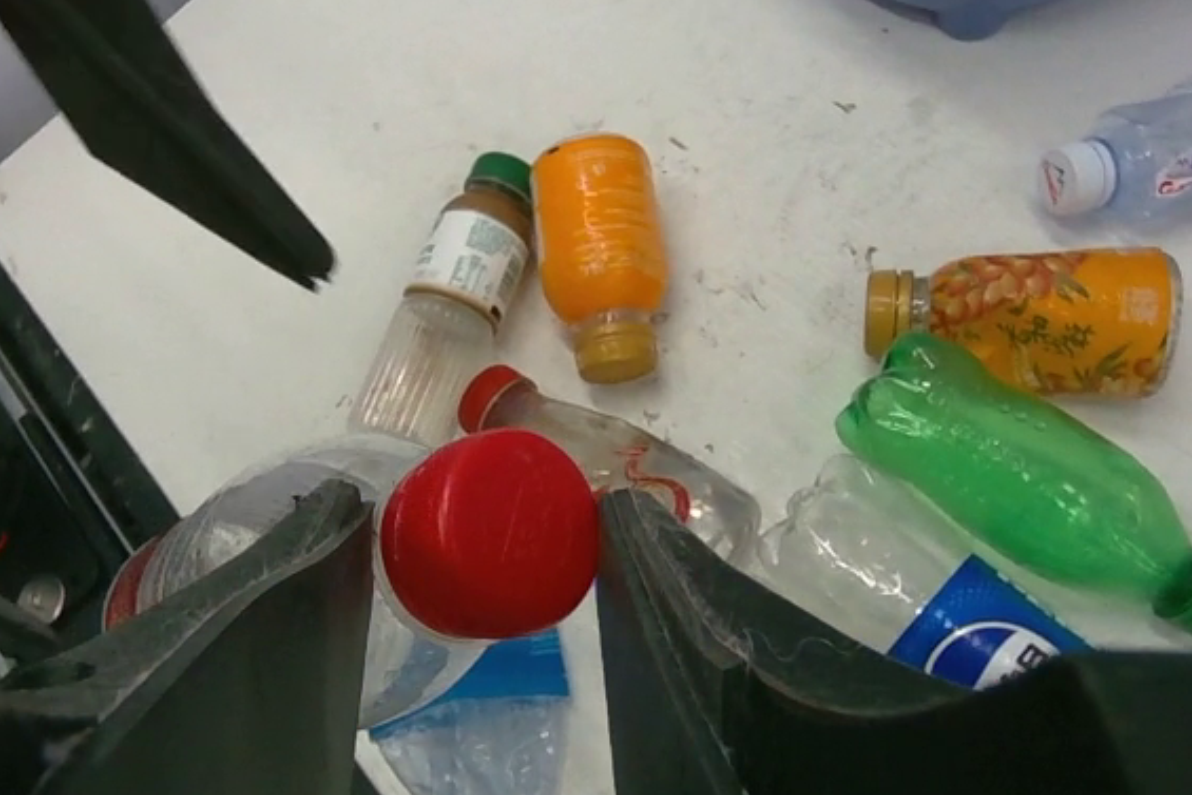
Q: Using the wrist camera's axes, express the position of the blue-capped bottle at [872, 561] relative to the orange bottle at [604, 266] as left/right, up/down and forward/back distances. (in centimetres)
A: Right: 9.4cm, down: 12.5cm and back: 8.3cm
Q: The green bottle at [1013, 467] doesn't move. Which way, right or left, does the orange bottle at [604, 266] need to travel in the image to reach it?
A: Right
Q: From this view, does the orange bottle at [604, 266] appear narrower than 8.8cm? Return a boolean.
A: True
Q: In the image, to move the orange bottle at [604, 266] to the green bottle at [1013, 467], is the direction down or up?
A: Down
